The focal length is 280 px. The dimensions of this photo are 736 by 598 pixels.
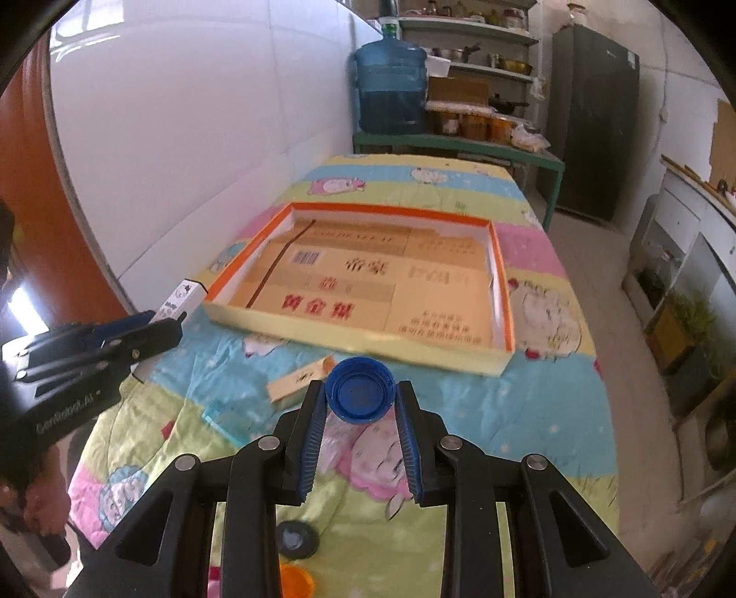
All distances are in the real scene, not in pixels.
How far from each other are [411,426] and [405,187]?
1.689 feet

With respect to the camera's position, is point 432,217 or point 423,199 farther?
point 423,199

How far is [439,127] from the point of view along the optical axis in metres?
0.874

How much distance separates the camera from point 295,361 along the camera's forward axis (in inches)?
9.59

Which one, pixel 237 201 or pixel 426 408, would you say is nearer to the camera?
pixel 426 408

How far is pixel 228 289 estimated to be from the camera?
302 mm

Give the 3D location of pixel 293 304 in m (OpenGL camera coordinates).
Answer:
(-0.073, 0.011, -0.293)

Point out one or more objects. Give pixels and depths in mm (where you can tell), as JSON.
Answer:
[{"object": "black lid", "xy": [297, 541], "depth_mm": 133}, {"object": "small gold box", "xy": [299, 380], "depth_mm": 214}, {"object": "blue water jug", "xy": [391, 88]}, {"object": "orange lid", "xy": [297, 582]}, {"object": "dark fridge", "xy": [594, 124]}, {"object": "teal packet", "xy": [226, 416], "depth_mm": 198}]

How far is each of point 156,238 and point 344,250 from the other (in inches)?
9.68

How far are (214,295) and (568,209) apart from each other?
2.238m

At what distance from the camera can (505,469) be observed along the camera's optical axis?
64 millimetres

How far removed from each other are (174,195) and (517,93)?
7.819 feet

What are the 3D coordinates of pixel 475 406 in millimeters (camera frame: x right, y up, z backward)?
(89, -73, -205)

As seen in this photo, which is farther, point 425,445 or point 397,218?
point 397,218

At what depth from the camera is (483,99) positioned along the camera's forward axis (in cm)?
80.1

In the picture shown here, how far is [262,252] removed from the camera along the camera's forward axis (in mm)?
357

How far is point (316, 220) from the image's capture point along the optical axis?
0.418 metres

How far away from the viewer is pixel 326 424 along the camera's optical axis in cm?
18.8
